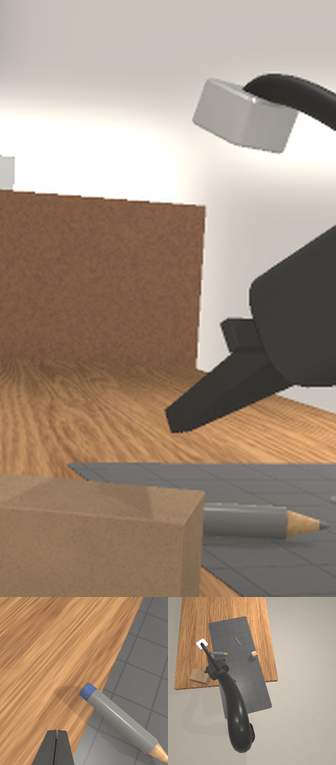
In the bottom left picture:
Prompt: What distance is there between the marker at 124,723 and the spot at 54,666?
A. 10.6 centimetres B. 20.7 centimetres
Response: A.

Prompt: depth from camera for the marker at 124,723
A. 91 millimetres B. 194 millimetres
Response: B.

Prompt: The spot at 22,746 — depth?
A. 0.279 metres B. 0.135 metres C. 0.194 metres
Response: C.

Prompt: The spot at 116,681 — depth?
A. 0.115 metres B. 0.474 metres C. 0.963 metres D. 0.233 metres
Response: D.

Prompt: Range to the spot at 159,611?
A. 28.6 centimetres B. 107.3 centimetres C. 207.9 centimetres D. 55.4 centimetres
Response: A.

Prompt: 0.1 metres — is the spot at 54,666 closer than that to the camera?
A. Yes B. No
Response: B.

